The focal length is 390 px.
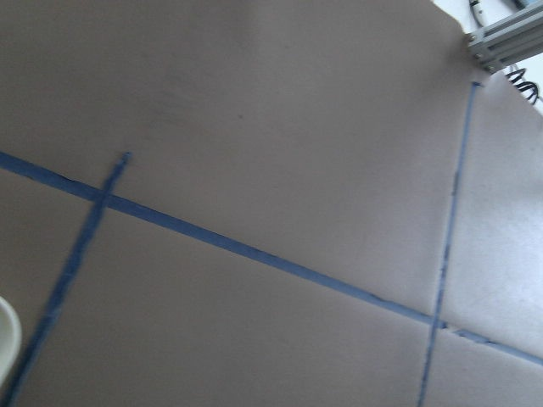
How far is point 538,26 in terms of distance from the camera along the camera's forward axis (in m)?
0.506

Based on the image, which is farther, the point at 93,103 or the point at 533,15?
the point at 533,15

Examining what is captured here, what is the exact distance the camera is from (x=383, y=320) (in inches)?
16.86

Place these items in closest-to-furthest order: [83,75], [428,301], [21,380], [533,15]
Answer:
[21,380], [83,75], [428,301], [533,15]

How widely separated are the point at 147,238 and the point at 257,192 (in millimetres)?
106

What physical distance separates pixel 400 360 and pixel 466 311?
0.459ft

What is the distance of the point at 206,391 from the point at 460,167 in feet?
1.418

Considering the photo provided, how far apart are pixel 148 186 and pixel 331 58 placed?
0.807ft

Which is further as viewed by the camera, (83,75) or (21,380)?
(83,75)

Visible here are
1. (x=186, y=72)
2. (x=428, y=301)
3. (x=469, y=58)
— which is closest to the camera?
(x=186, y=72)

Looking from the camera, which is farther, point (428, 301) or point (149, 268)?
point (428, 301)

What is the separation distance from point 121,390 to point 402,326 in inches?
11.93

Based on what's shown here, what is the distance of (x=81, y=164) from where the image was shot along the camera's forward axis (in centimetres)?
27.8

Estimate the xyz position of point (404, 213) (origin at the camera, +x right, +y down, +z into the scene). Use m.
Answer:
(0.156, 0.009, 0.465)

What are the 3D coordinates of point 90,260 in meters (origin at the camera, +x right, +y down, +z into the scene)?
(-0.127, 0.038, 0.275)

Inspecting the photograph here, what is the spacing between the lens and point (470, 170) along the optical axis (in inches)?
21.72

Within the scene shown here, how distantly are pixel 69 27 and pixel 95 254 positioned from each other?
0.164m

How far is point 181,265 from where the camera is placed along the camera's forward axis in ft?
1.019

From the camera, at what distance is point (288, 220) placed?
1.221 ft

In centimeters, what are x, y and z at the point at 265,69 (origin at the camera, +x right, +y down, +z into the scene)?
(-0.6, -13.0, 37.5)

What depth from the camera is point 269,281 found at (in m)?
0.354

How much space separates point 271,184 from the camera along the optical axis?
0.365 m

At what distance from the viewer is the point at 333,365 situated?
38.5 cm
